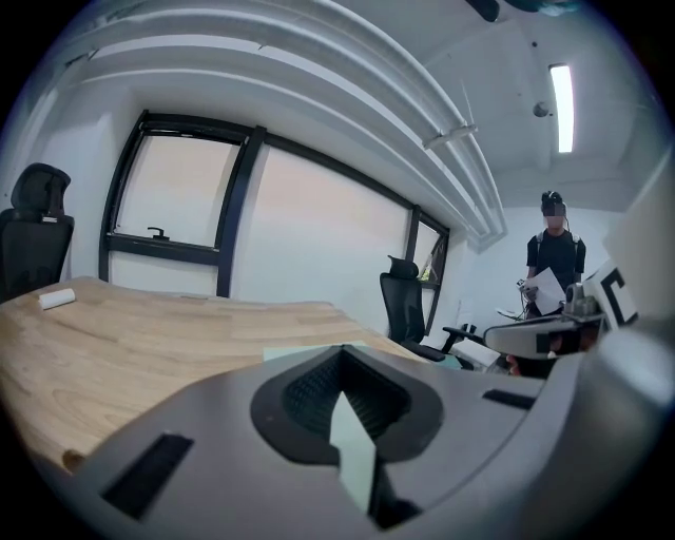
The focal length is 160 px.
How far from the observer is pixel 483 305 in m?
1.952

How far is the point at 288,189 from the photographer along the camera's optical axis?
3.206 feet

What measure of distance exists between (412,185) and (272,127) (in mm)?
1154

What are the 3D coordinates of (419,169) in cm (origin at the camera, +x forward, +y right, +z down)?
(117.3, 70.3, -87.4)

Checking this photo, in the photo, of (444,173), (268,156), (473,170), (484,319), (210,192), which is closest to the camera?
(210,192)

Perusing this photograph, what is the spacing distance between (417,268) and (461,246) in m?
1.278

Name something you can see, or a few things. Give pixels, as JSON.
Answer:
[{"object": "sheet", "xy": [353, 455]}]

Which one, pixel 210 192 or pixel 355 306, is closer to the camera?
pixel 210 192

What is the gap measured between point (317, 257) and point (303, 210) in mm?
351

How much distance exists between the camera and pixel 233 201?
75.3 cm

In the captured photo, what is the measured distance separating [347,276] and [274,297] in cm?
58.6

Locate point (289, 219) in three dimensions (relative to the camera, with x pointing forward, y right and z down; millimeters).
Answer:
(1010, -326, -328)

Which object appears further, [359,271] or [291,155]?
[359,271]

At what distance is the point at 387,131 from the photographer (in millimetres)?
897

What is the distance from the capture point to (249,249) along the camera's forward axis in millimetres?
909

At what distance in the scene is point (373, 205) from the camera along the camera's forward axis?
1.345 metres

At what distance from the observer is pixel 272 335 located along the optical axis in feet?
1.322

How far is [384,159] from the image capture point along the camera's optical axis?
0.977 metres
